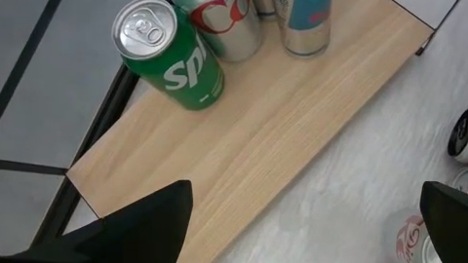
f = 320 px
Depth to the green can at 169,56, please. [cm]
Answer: 24.3
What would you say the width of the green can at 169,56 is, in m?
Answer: 0.058
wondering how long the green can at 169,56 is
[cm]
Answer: 12.0
